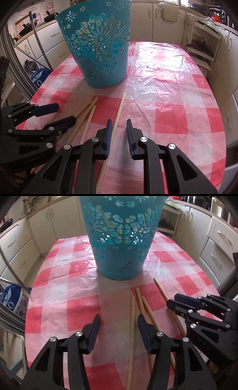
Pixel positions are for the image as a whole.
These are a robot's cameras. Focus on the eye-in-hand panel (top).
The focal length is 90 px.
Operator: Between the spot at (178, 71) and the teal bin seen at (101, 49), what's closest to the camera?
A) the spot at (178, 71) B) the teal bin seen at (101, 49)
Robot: B)
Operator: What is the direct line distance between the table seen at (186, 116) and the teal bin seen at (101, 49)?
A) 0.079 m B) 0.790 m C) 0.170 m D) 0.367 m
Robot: C)
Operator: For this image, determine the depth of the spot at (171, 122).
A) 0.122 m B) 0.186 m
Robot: A)
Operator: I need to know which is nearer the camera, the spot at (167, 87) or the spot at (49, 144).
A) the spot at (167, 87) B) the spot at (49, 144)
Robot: B)
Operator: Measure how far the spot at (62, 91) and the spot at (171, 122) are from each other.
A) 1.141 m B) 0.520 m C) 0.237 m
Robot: C)
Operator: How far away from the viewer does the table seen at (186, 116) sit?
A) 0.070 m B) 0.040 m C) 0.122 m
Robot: C)
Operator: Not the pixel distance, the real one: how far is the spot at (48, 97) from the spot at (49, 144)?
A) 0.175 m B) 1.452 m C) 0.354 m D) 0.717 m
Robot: A)
